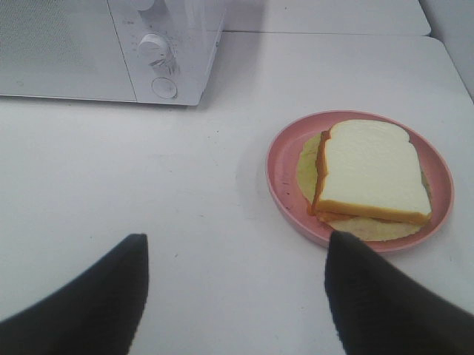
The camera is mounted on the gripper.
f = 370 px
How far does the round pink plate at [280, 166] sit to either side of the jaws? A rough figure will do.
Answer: right 6 cm
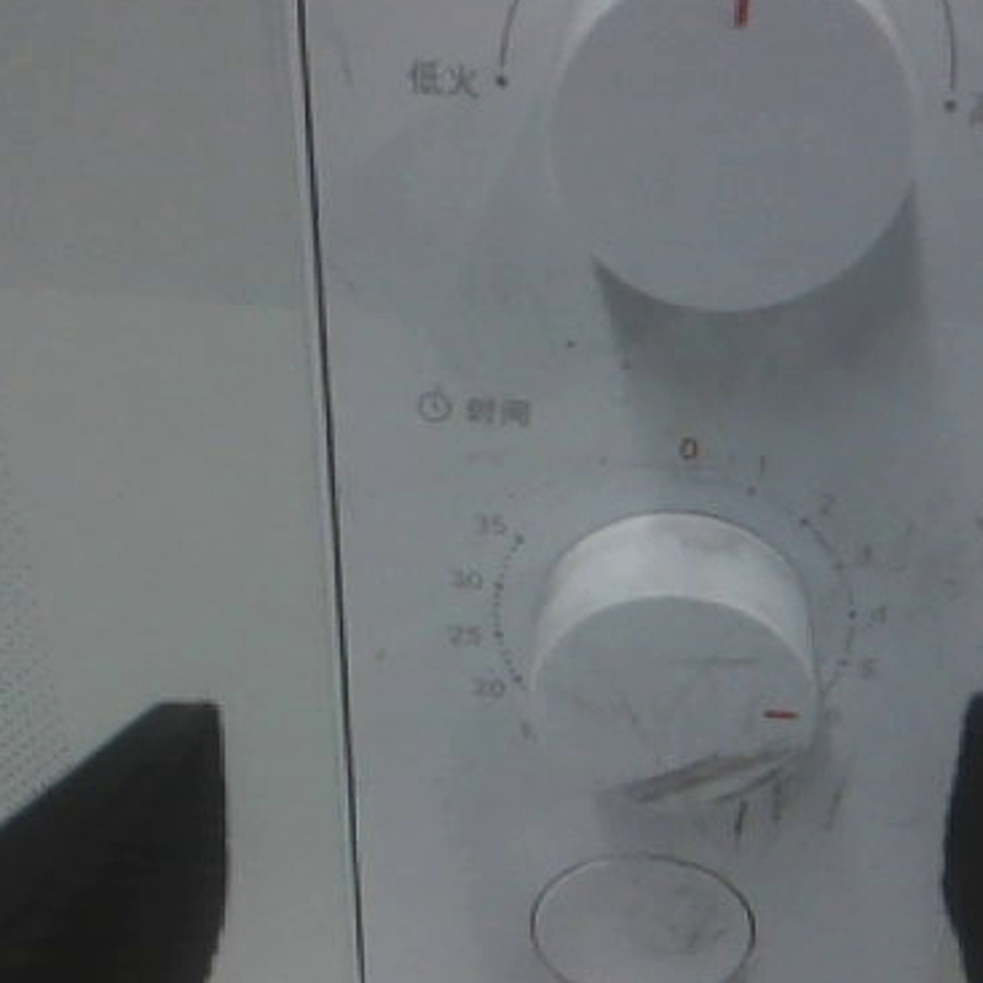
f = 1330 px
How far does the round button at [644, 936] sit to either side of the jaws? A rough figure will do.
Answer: right 1 cm
